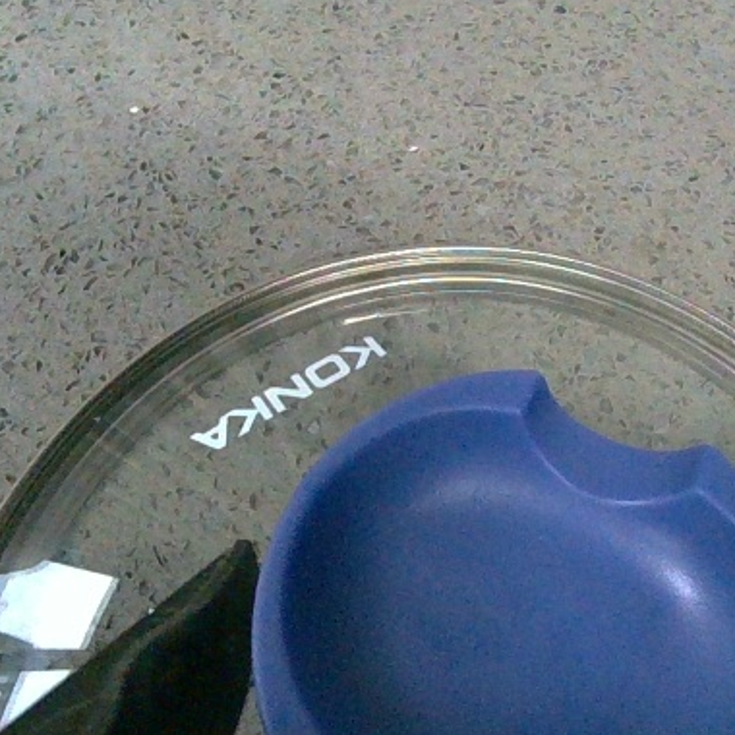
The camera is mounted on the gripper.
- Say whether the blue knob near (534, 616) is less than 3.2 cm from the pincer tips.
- yes
